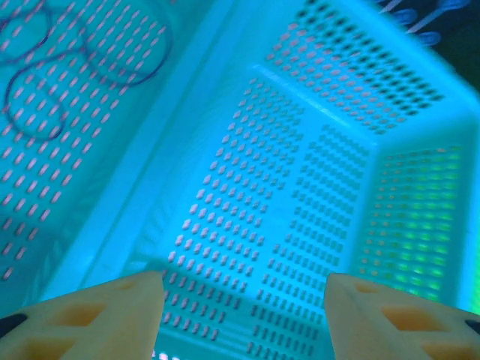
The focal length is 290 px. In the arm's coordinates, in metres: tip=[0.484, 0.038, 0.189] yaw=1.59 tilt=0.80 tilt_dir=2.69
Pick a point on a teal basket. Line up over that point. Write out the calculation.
Teal basket: pixel (247, 149)
Spot straight below the gripper: (161, 260)
Offset right in the image: about 0.078 m
Offset up in the image: about 0.107 m
Image right, in the arm's axes = (cos(yaw), sin(yaw)) = (cos(1.59), sin(1.59)) = (-0.019, 1.000)
Image up, in the arm's axes = (-sin(yaw), cos(yaw)) = (-1.000, -0.019)
Move = offset right * image right + offset up * image up = 0.078 * (-0.019, 1.000) + 0.107 * (-1.000, -0.019) = (-0.108, 0.076) m
New position = tip + move = (0.484, 0.038) + (-0.108, 0.076) = (0.376, 0.114) m
Distance to move = sqrt((-0.108)^2 + 0.076^2) = 0.132 m
Lined up already (within 0.02 m)? 0.132 >= 0.02, so no
